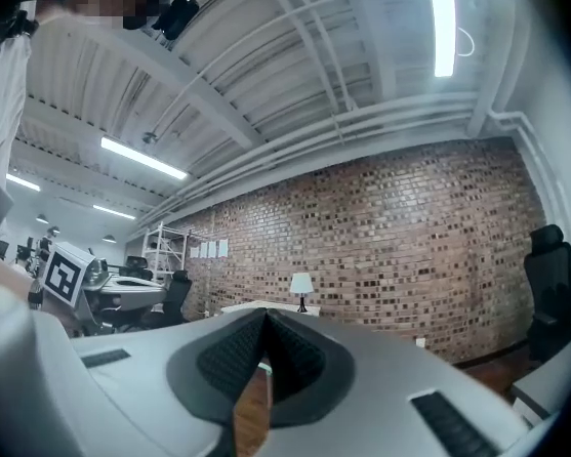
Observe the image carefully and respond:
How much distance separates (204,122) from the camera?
1520 mm

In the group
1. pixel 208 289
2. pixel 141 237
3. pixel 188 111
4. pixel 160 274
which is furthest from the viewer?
pixel 141 237

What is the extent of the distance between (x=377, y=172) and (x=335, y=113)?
744 mm

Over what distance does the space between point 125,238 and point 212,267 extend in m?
5.878

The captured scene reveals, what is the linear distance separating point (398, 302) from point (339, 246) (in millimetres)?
756

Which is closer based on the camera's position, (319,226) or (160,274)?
(319,226)

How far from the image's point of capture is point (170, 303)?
156.7 centimetres

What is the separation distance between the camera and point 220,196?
2.540 m

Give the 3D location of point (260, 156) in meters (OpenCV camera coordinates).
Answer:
(-0.318, -0.977, 1.938)

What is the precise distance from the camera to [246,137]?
1534 mm

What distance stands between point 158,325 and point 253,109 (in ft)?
9.075

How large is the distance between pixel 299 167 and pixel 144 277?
266.1 centimetres

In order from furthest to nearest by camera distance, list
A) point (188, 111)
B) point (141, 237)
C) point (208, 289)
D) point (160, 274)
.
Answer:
point (141, 237) > point (160, 274) > point (208, 289) > point (188, 111)

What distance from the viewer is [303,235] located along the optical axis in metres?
1.711

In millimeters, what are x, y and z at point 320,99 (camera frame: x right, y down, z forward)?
(419, -1419, 1409)

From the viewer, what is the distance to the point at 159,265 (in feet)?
8.316

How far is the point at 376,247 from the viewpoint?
4.434ft

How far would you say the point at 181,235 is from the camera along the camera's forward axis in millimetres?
2751

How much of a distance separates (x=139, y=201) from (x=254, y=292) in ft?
11.146

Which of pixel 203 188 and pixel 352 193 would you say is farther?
pixel 203 188

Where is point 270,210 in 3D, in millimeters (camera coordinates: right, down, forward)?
(-200, -236, 1998)

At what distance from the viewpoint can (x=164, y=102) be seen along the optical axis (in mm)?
1130
